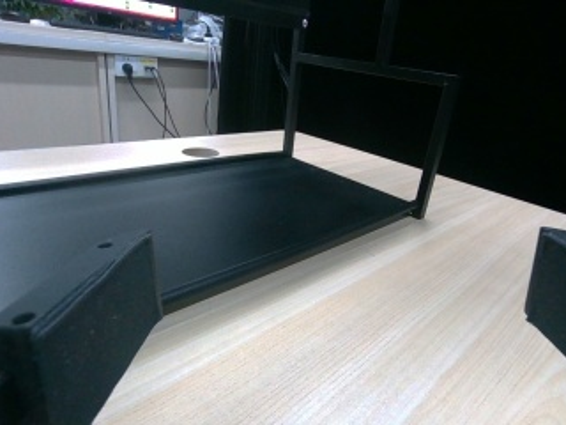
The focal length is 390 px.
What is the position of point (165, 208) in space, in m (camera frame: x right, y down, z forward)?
(-0.102, -0.004, 0.344)

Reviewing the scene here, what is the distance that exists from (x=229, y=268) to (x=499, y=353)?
0.176 metres

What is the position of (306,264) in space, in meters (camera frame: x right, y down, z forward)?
(0.019, 0.041, 0.301)

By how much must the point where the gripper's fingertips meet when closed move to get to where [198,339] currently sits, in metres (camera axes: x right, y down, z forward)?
(-0.064, 0.062, 0.103)

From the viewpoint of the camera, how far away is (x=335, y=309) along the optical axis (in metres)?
0.250

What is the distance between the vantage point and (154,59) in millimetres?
1627

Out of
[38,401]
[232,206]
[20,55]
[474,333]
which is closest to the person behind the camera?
[38,401]

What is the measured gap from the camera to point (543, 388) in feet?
0.652

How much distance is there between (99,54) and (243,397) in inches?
63.25

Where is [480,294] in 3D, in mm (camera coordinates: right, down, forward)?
(150, 63, 281)

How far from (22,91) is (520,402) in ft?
5.364

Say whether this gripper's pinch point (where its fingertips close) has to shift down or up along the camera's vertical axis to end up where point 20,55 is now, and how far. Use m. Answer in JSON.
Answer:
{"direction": "up", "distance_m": 0.527}

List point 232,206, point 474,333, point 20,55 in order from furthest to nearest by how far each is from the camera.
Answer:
point 20,55
point 232,206
point 474,333

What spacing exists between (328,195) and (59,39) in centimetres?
138.0

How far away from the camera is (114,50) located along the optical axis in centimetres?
150.6

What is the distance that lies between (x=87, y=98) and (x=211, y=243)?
1.471m

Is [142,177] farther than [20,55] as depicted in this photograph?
No

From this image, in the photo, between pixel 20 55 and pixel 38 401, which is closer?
pixel 38 401

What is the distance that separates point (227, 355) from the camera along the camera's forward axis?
206 mm

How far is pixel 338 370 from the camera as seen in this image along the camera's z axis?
20.1 centimetres

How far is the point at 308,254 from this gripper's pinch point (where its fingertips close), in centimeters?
19.4

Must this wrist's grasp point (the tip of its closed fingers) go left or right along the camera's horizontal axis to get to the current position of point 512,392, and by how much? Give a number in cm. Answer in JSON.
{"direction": "right", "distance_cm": 10.4}

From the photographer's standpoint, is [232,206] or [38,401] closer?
[38,401]

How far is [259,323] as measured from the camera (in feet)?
0.761

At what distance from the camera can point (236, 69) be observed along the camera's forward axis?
143.5cm

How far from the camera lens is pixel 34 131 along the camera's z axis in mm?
1435

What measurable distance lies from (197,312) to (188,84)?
1.701 m
